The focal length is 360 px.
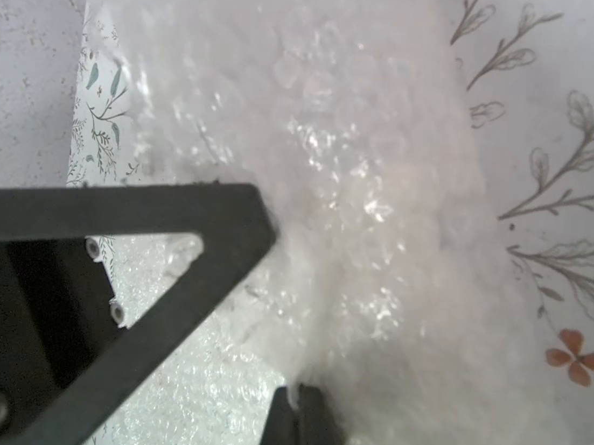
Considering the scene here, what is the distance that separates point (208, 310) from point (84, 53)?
41.5 centimetres

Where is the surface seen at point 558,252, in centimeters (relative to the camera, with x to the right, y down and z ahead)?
(8.0, 0.8, 11.0)

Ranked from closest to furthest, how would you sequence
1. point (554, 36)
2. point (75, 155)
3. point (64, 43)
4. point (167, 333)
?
point (167, 333) → point (554, 36) → point (75, 155) → point (64, 43)

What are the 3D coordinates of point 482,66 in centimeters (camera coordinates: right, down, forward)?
(6.5, -5.1, 12.4)

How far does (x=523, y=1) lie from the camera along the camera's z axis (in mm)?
115

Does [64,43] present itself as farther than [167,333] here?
Yes

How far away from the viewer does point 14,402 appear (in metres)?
0.070

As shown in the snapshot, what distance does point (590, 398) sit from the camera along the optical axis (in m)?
0.106

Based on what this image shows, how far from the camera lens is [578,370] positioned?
107 millimetres

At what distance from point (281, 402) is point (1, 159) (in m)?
0.493

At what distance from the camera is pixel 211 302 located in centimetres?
8.7

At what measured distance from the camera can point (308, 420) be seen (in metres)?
0.081

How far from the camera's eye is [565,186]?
10.9cm

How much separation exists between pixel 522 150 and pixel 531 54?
29mm

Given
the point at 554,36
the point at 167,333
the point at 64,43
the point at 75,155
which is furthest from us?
the point at 64,43

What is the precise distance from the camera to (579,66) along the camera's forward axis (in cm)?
10.6

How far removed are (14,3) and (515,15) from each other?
50.8cm

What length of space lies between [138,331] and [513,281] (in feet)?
0.365

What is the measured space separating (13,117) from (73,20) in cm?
13.3

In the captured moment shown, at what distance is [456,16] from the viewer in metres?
0.129

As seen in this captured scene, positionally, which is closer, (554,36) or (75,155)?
(554,36)

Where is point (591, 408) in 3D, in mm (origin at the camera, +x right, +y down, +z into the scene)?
(85, 50, 105)

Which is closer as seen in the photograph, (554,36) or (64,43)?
(554,36)
